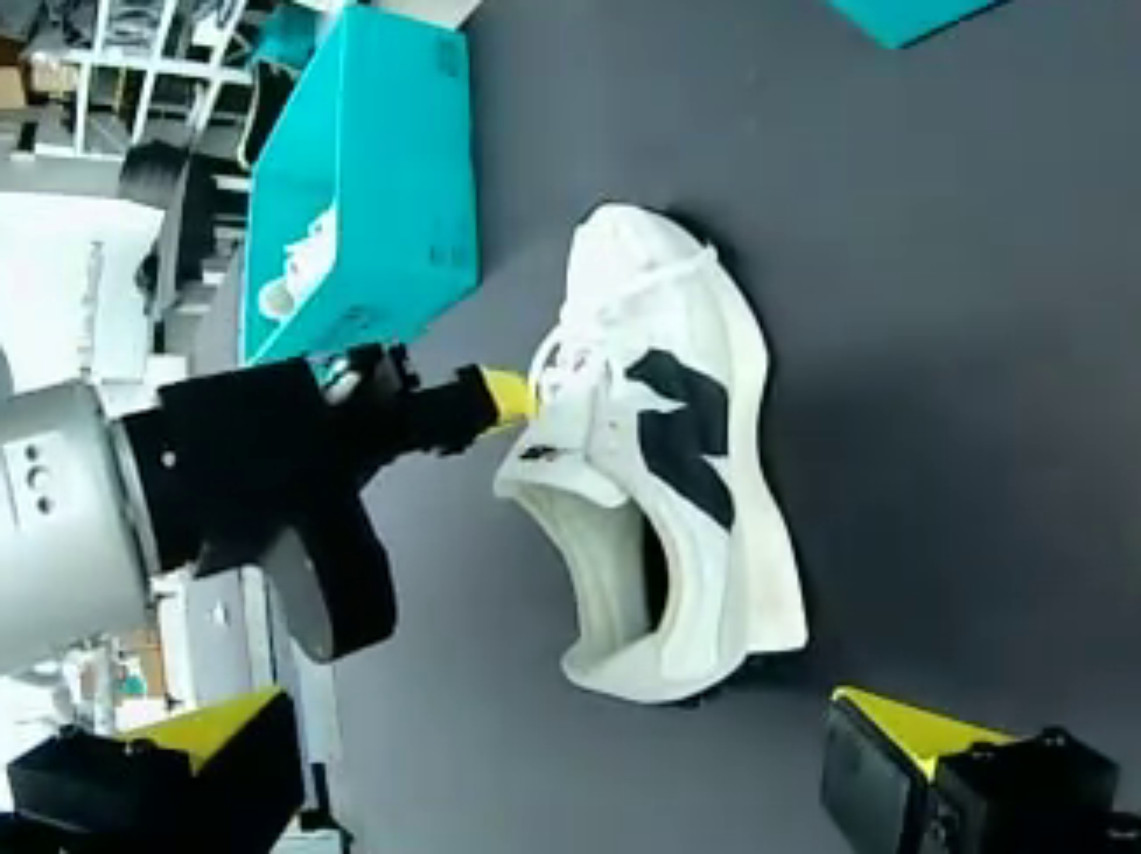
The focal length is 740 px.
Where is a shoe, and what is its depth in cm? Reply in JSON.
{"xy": [631, 463], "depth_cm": 34.9}
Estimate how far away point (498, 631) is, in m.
0.614
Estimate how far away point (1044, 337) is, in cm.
26.7
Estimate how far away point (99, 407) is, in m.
0.214
